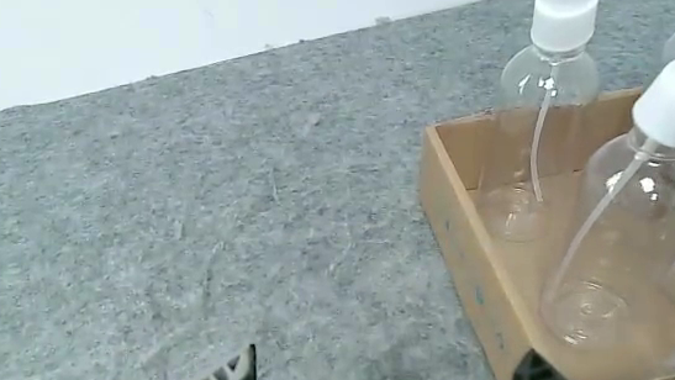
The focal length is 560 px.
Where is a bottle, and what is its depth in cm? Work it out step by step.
Position in the image: (552, 79)
Edge pixels: (498, 94), (584, 111)
Size in pixels = sqrt((584 - 498)^2 + (111 - 94)^2) = 88 px
Physical size ≈ 3.8 cm
Distance = focal length * physical size / size in pixels = 560 * 3.8 / 88 = 24.2 cm
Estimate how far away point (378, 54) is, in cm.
45.5
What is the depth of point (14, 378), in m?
0.278
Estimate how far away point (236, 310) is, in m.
0.292
